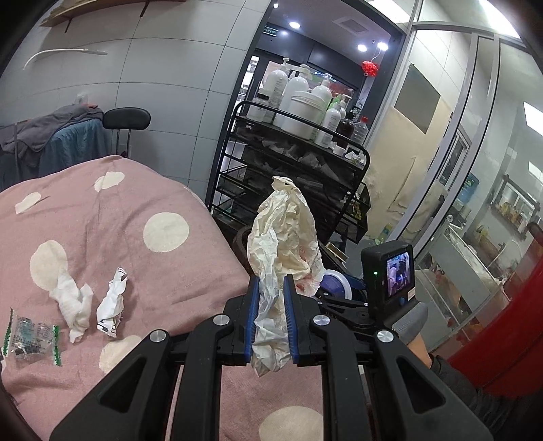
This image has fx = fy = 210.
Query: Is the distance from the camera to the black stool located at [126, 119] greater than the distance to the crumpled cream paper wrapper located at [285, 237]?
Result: yes
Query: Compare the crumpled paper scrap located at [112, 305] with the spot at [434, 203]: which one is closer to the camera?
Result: the crumpled paper scrap located at [112, 305]
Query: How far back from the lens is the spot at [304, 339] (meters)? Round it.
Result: about 0.07 m
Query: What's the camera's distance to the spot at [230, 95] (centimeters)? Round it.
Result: about 101 cm
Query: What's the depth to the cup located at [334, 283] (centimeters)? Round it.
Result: about 33 cm
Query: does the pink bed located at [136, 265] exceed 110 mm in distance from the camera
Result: yes
